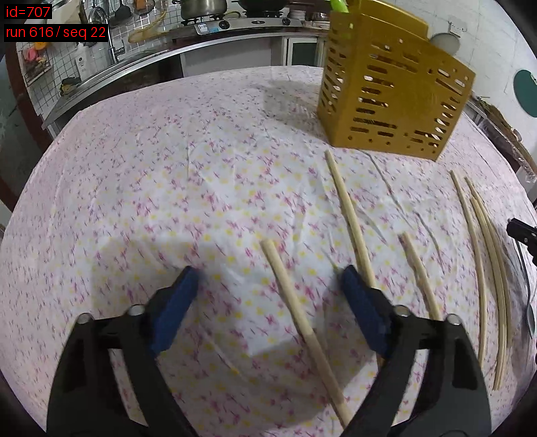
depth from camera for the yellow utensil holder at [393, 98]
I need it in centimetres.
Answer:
13.5 cm
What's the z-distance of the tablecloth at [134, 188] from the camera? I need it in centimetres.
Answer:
14.5 cm
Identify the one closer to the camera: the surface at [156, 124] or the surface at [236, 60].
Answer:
The surface at [156, 124]
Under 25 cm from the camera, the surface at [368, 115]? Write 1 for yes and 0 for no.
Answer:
1
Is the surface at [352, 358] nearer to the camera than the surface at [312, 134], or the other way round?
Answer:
The surface at [352, 358]
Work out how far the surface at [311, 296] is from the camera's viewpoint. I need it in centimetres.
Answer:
10.8 cm
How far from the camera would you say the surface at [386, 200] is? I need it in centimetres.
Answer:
14.6 cm
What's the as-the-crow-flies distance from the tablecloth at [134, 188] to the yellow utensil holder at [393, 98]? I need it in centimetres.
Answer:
23.3 cm
